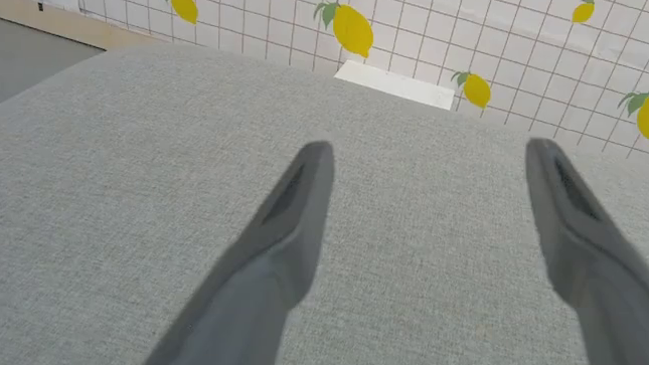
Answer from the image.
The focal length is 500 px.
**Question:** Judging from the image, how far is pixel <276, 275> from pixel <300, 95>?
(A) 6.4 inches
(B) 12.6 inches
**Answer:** (B) 12.6 inches

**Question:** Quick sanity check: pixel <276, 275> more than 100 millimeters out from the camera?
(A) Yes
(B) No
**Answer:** (B) No

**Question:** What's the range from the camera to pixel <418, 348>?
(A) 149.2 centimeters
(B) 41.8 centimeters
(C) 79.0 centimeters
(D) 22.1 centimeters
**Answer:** (D) 22.1 centimeters

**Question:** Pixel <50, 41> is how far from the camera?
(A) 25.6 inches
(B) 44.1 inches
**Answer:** (B) 44.1 inches

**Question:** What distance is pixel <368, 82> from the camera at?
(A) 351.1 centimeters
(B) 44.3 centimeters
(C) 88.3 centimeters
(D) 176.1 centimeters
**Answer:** (C) 88.3 centimeters

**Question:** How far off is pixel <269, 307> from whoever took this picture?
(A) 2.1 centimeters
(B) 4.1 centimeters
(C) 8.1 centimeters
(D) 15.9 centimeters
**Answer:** (C) 8.1 centimeters

